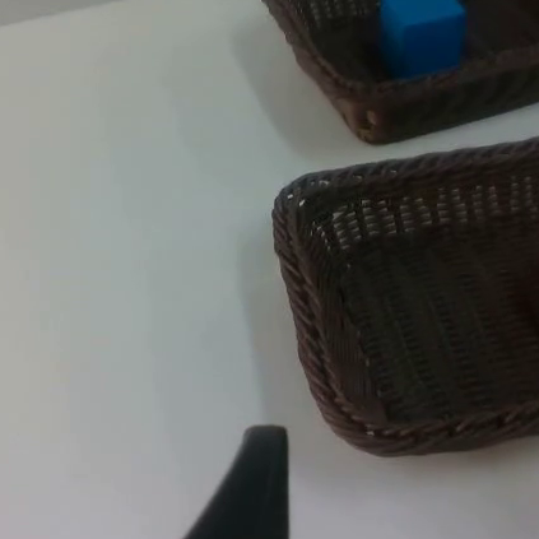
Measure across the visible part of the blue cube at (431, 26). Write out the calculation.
Physical size ≈ 6.7 cm
Edges: (379, 37), (466, 20)
Apparent size = √((466 - 379)² + (37 - 20)²) = 89 px
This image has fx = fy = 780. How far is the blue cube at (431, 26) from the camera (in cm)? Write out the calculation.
Distance = focal length · physical size / apparent size = 780 · 6.7 / 89 = 58.7 cm
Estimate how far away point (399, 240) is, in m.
0.502
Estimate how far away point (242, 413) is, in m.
0.445
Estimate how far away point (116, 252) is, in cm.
53.0
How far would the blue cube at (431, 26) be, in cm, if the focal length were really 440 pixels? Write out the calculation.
Distance = focal length · physical size / apparent size = 440 · 6.7 / 89 = 33.1 cm
